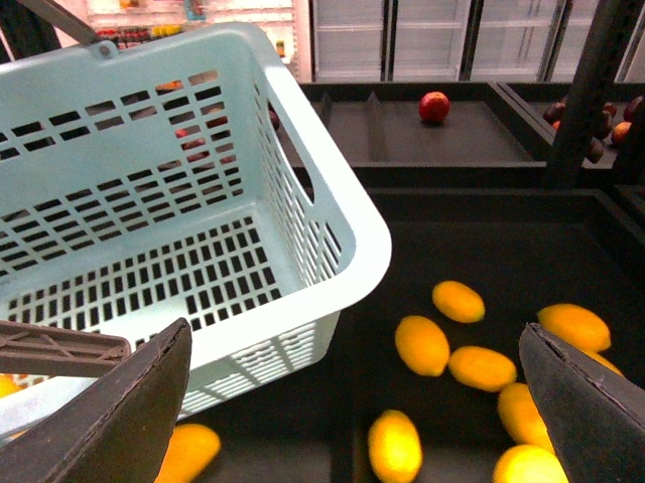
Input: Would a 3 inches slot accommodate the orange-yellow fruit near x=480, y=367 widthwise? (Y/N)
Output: Y
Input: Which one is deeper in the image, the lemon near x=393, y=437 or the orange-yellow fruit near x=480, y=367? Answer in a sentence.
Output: Given the orange-yellow fruit near x=480, y=367 and the lemon near x=393, y=437, the farther one from the lens is the orange-yellow fruit.
